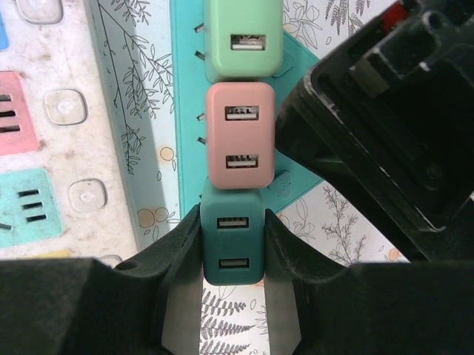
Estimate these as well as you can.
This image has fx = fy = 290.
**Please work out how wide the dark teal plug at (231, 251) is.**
2.5 cm.

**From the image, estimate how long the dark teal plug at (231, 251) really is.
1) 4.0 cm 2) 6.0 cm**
1

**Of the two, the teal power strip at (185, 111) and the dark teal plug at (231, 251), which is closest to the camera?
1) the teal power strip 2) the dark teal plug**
2

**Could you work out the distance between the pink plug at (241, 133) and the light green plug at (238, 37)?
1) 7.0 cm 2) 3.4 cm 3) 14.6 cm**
2

